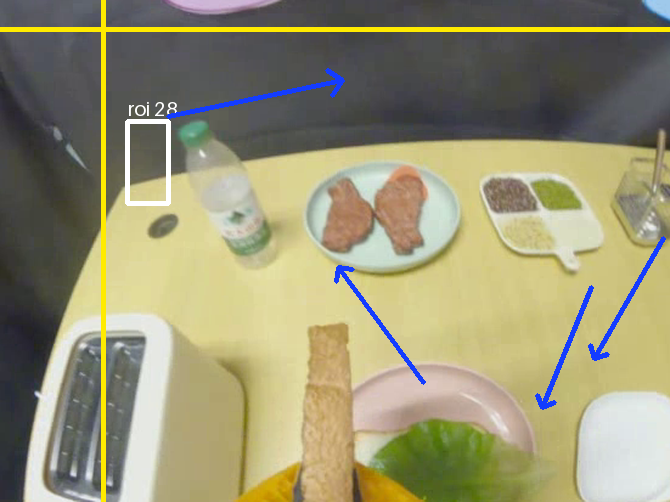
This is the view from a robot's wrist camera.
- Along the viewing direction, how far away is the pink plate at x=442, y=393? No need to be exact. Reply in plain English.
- Its depth is about 36 cm.
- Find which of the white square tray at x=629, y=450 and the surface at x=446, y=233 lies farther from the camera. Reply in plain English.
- The surface at x=446, y=233 sits farther back.
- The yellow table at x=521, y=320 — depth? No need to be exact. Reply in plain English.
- About 41 cm.
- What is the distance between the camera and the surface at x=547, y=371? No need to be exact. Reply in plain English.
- I'd estimate 36 cm.
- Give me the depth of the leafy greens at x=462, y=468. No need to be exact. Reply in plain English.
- About 29 cm.
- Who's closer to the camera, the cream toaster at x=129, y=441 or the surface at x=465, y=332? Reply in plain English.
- The cream toaster at x=129, y=441 is closer to the camera.
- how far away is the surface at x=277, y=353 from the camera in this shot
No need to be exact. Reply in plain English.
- Close to 43 cm.
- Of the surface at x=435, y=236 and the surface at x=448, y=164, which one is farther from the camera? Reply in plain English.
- The surface at x=448, y=164 is the farther one.
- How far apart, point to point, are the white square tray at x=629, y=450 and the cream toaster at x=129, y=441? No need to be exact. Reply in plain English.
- It's about 45 cm.
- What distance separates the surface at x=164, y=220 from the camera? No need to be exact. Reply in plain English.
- Estimated at 64 cm.
